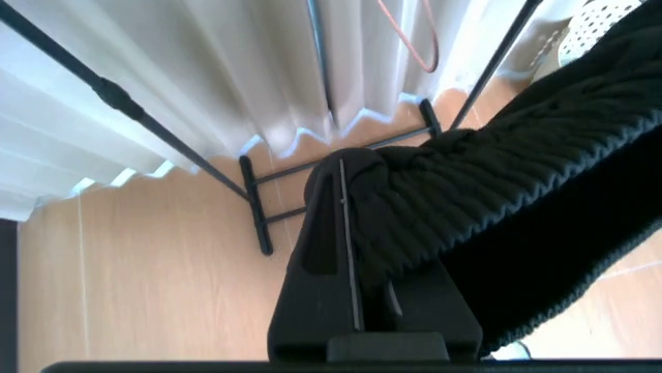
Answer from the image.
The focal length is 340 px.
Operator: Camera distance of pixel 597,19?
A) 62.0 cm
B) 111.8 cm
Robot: B)
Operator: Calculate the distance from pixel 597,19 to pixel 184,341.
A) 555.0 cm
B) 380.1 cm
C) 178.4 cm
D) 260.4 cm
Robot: C)
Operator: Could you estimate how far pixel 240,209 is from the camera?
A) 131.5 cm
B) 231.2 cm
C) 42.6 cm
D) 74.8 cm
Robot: A)
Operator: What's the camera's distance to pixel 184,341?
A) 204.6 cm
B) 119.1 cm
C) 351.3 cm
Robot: B)
